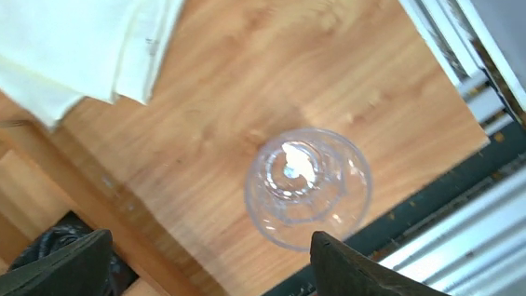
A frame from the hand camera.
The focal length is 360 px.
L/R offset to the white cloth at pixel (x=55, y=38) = 13.4 cm to the left
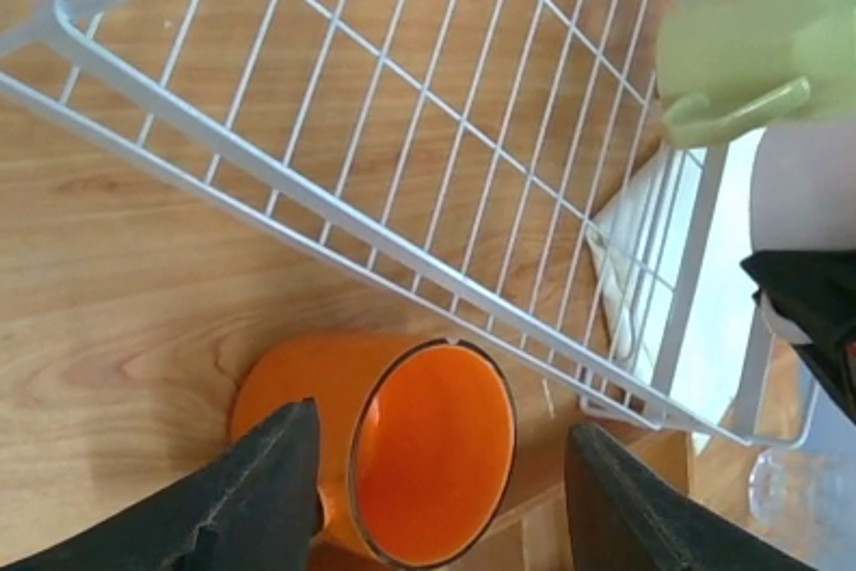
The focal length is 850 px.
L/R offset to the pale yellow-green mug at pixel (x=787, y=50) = 17.2 cm to the right
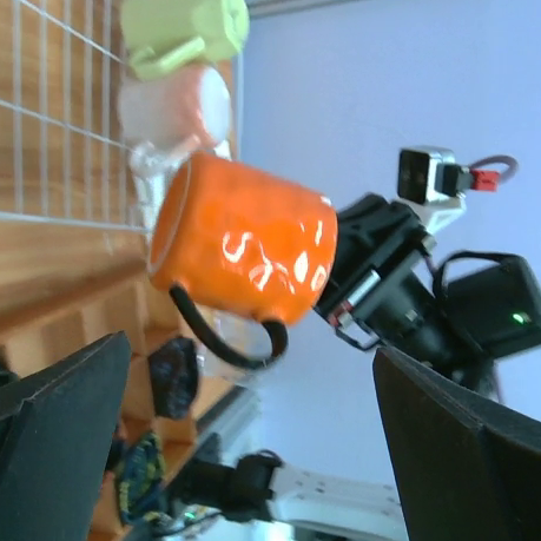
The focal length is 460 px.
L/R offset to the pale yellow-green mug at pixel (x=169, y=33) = 8.9 cm to the left
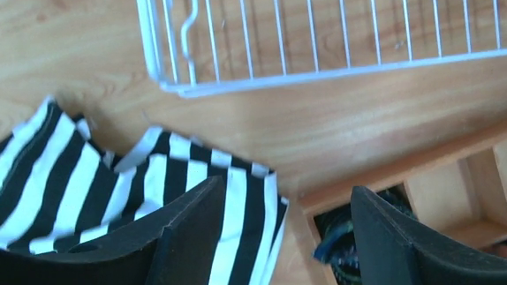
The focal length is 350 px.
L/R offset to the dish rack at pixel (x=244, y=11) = 4.4 cm to the left
